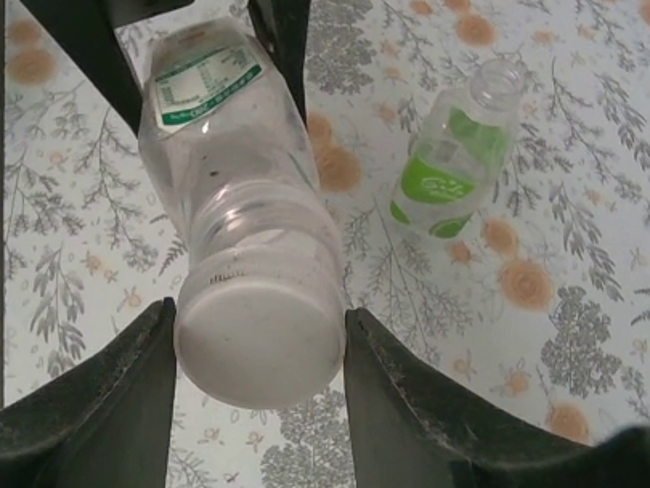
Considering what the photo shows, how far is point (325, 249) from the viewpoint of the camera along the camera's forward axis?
160mm

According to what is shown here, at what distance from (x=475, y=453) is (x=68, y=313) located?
1.328 ft

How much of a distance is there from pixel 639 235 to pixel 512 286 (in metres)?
0.127

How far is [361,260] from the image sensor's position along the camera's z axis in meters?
0.480

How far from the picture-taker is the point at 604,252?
52.1 centimetres

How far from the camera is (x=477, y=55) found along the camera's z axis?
599 millimetres

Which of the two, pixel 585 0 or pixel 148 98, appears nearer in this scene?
pixel 148 98

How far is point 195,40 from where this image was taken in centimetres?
25.1

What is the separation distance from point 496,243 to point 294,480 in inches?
9.46

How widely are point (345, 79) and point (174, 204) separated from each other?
37.3 cm

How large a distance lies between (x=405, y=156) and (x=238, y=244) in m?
0.394

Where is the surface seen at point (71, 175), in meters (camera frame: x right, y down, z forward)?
(-0.195, -0.053, 0.470)

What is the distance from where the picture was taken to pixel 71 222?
17.84 inches

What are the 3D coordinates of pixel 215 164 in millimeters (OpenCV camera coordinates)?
(-35, -25, 198)

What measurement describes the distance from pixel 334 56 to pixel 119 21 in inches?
12.80

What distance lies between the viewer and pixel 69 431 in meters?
0.074

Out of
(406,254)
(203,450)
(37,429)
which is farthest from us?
(406,254)

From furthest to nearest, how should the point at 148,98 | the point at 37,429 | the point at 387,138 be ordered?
1. the point at 387,138
2. the point at 148,98
3. the point at 37,429

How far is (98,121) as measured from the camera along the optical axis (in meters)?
0.497

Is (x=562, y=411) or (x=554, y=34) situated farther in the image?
(x=554, y=34)

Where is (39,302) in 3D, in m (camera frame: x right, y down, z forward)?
(-0.198, 0.041, 0.422)

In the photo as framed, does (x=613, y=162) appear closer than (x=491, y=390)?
No

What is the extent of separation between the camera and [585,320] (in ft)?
1.605
